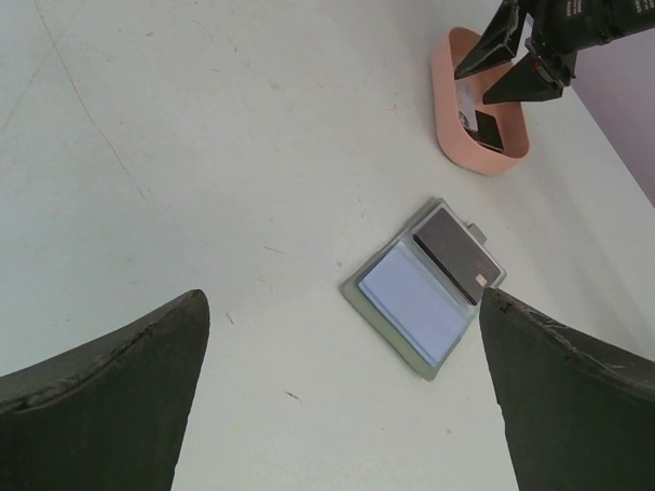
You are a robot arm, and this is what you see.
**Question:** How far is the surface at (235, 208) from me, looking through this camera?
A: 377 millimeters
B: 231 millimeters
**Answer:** A

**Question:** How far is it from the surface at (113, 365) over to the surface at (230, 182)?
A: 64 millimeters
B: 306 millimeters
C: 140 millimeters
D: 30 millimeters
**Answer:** B

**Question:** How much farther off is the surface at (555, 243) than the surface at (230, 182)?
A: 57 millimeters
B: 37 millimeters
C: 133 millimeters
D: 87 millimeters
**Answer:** C

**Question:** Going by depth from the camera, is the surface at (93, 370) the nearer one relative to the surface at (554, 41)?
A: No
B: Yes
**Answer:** B

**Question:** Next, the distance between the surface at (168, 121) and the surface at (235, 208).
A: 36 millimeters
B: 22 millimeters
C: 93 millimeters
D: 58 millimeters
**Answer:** C

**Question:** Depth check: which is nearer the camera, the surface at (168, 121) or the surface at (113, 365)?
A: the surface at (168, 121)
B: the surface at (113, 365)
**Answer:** B

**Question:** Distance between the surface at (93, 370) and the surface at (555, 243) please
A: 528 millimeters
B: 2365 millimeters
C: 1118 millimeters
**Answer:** A

